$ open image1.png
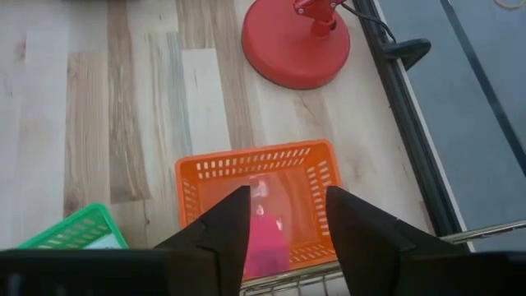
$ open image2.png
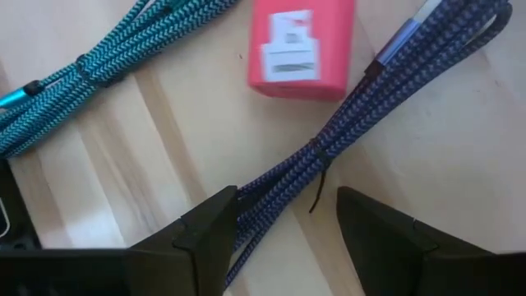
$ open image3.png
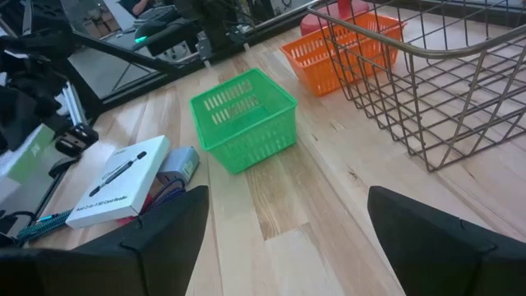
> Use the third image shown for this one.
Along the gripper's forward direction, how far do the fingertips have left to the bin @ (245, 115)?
0.310 meters
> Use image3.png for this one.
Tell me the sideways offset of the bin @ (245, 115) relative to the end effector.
Left by 0.040 meters
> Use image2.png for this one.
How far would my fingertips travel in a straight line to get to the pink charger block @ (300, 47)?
0.058 meters
